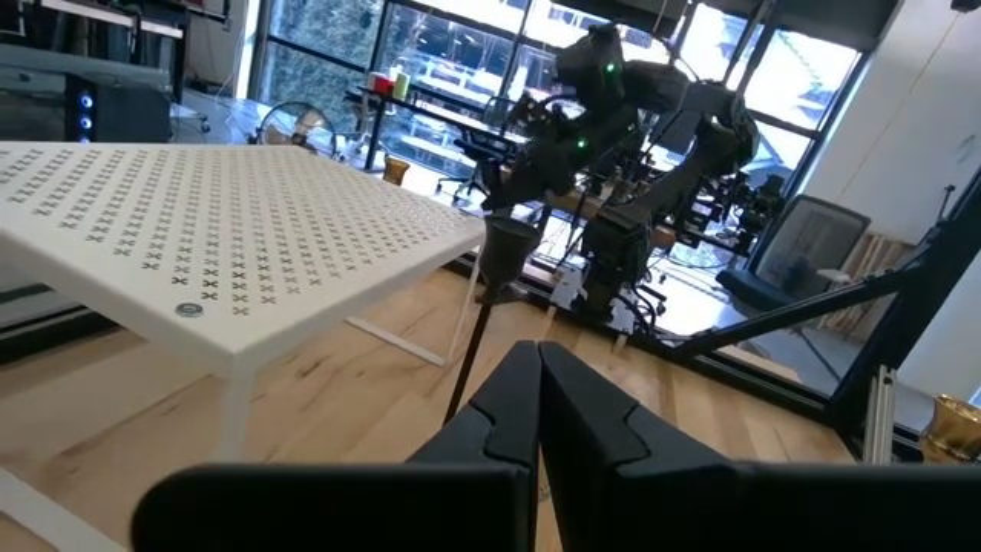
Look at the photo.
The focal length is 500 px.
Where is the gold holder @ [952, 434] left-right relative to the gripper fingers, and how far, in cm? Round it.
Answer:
right by 23
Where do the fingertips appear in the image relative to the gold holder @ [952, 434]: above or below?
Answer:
above
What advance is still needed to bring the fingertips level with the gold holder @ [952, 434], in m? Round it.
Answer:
0.12
